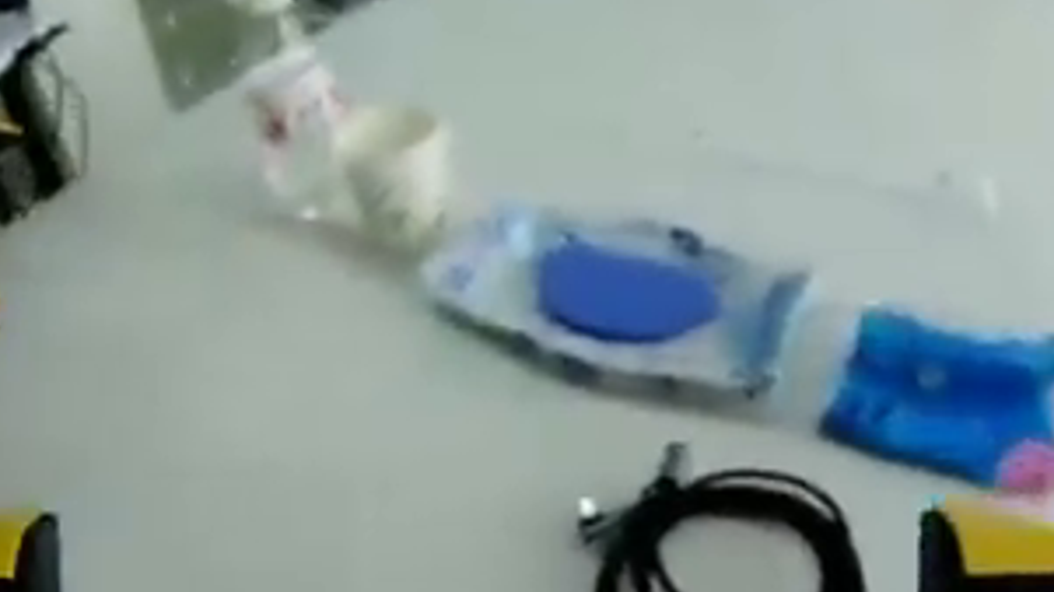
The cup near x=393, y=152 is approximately 6.3 cm in width.
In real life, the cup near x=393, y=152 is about 9.0 cm long.
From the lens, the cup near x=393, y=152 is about 48.3 cm away.
